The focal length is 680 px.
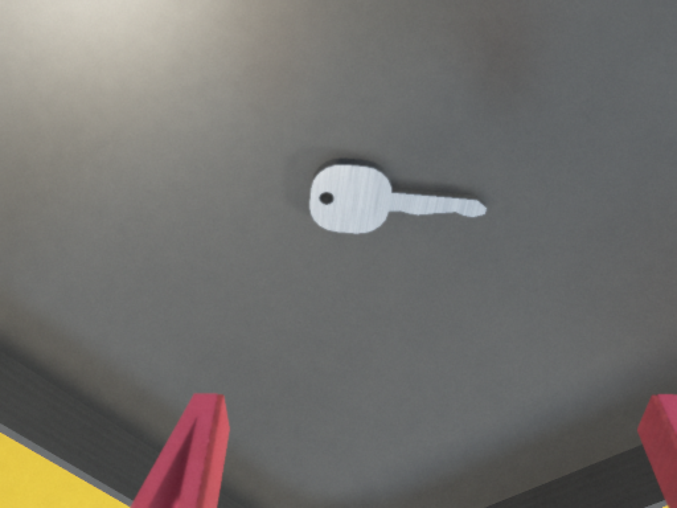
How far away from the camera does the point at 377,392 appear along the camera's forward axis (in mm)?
228

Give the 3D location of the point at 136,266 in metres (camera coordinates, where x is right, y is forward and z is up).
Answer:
(-0.058, 0.195, -0.004)

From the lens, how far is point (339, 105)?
0.164 m

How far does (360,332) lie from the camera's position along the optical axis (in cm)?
21.1

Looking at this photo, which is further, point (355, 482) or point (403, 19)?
point (355, 482)

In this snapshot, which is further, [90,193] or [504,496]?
[504,496]

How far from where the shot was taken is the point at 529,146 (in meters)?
0.171

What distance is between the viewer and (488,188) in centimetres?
17.9

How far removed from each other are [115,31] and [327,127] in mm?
53

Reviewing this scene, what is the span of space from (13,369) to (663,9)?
0.208 metres

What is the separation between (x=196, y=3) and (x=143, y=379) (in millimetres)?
126

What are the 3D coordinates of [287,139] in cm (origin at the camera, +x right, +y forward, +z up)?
(-1.3, 17.0, 2.9)

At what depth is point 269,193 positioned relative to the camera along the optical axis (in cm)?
18.0

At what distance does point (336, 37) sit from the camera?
0.154 m

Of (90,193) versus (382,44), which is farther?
(90,193)

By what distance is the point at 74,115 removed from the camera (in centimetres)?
16.6

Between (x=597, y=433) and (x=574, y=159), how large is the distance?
4.53 inches
